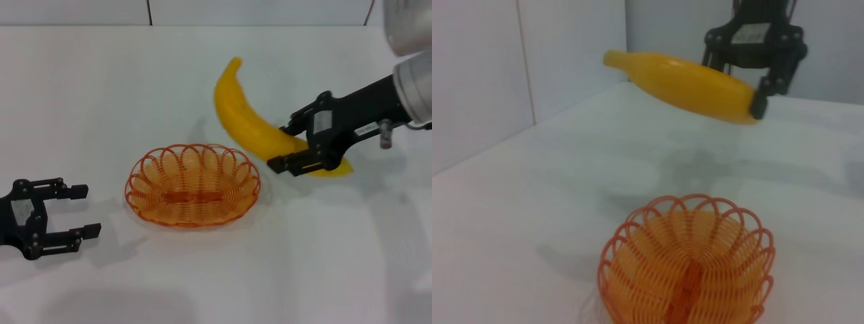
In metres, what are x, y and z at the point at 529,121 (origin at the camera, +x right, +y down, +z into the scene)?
(-0.192, -0.072, 0.695)

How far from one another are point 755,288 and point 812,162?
330mm

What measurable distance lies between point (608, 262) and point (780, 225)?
8.33 inches

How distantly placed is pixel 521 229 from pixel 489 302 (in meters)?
0.102

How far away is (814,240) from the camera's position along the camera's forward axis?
411mm

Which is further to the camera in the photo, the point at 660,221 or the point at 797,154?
the point at 797,154

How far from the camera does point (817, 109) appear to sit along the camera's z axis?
79.1 centimetres

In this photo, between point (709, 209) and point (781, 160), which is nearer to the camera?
point (709, 209)

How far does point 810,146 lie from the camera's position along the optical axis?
625mm

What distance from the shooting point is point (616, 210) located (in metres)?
0.459

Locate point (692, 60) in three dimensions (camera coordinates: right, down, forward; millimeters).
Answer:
(111, -237, 941)

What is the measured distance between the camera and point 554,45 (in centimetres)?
72.1

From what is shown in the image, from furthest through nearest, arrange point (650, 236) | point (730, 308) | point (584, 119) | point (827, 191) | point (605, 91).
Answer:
point (605, 91) → point (584, 119) → point (827, 191) → point (650, 236) → point (730, 308)

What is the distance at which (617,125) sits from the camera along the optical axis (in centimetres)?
71.2

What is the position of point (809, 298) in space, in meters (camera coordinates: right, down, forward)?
(0.136, 0.110, 0.339)

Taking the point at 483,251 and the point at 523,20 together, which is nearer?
the point at 483,251

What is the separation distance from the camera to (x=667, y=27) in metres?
0.930

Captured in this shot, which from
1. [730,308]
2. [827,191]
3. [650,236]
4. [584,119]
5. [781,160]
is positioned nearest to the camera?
[730,308]

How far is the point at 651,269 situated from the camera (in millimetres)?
342

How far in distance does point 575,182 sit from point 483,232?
0.436 ft

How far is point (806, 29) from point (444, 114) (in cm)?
69.1

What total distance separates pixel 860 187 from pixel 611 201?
30.7 centimetres

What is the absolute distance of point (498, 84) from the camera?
0.615 m
